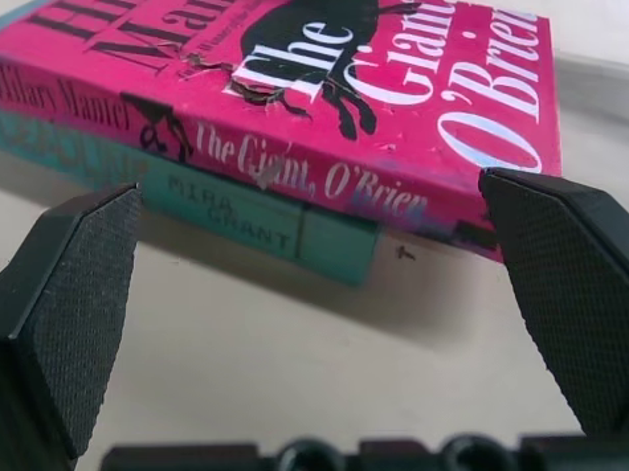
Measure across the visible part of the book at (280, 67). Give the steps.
Physical size ≈ 23.3 cm
Endpoints: (51, 0), (560, 149)
Size in pixels = √((560 - 51)² + (149 - 0)²) = 530 px
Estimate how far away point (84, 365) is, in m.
0.073
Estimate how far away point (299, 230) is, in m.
0.199
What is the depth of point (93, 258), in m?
0.078
